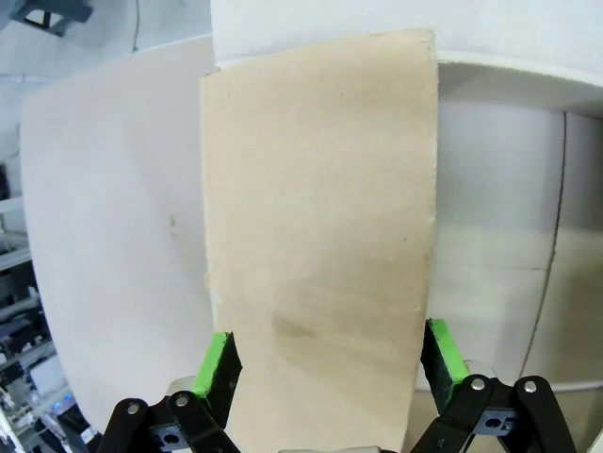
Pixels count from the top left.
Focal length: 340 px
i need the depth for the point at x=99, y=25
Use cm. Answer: 126.6
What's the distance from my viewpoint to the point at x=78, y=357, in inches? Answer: 17.2
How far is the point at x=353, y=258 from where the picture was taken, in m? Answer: 0.129
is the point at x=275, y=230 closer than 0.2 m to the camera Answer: yes
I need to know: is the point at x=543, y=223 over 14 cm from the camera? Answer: yes
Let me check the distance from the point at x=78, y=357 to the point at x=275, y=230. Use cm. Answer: 49.1
